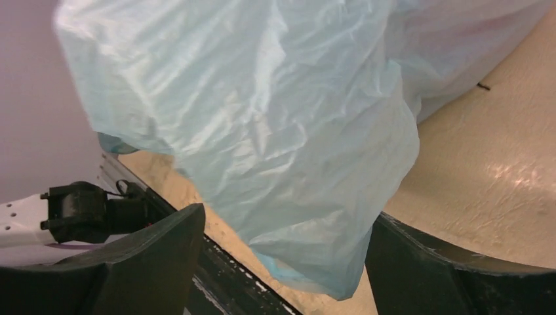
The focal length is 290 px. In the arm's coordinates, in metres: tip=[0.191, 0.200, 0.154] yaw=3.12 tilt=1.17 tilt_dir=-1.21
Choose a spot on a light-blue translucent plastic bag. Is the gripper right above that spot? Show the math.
Light-blue translucent plastic bag: at (275, 90)
Going straight down, the gripper lands at: (386, 216)
Error right in the picture: about 0.042 m (as if seen from straight overhead; perspective puts the point's pixel left of the landing spot)
Error up in the picture: about 0.036 m
Picture right, in the arm's axes = (cos(yaw), sin(yaw)) = (cos(3.12), sin(3.12)) = (-1.000, 0.022)
Picture up, in the arm's axes = (-sin(yaw), cos(yaw)) = (-0.022, -1.000)
Move = error right * picture right + error up * picture up = 0.042 * (-1.000, 0.022) + 0.036 * (-0.022, -1.000) = (-0.043, -0.035) m
Goal = tip + move = (0.191, 0.200) + (-0.043, -0.035) = (0.148, 0.165) m
Distance to move = sqrt((-0.043)^2 + (-0.035)^2) = 0.055 m
Lined up (within 0.02 m)? 0.055 >= 0.02, so no
